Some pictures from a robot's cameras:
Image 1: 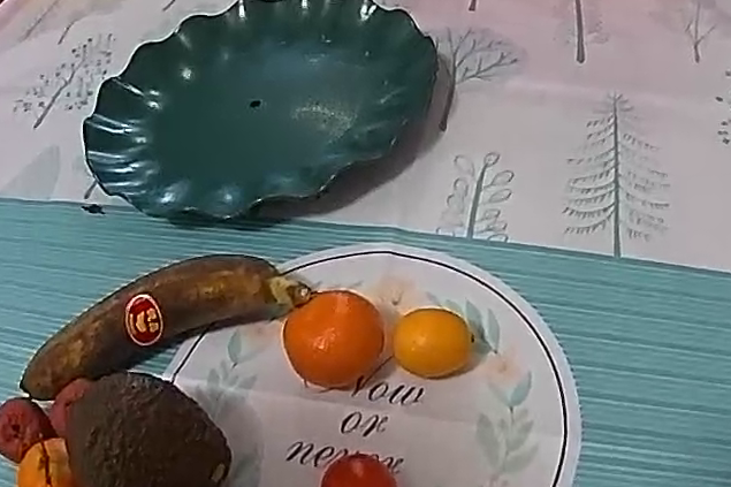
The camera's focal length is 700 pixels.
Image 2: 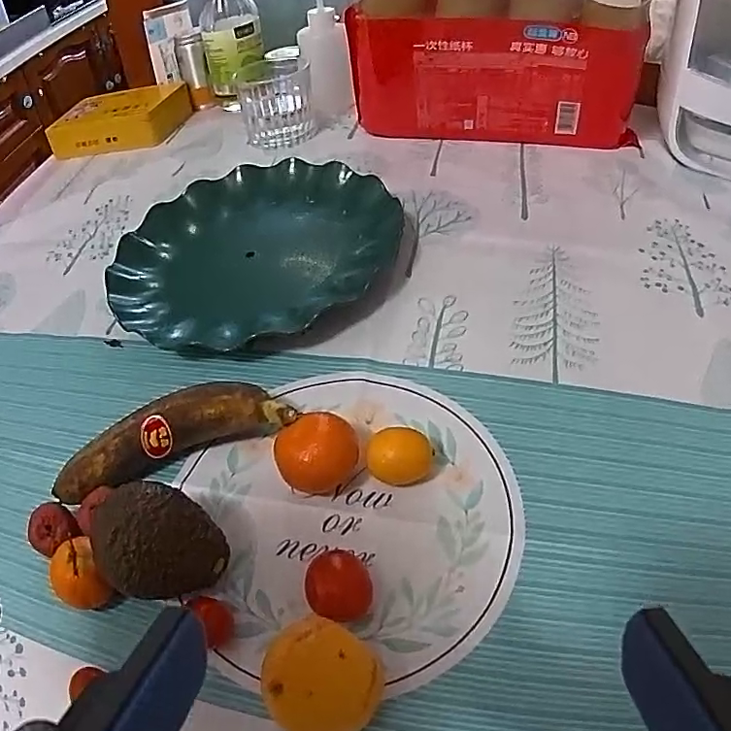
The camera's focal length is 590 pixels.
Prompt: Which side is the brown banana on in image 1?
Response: left

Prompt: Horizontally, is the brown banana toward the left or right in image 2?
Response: left

